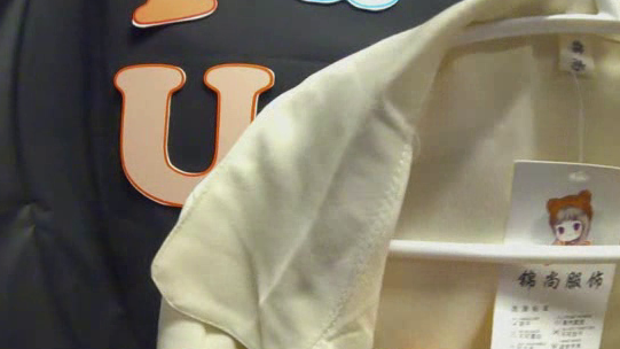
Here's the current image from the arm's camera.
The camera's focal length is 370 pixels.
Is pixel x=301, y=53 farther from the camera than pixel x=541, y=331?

yes

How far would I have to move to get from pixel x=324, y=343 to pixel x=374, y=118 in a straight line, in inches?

approx. 4 inches

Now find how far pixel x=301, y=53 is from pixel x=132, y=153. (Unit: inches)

approx. 15 inches

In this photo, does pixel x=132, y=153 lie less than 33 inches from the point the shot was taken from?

yes

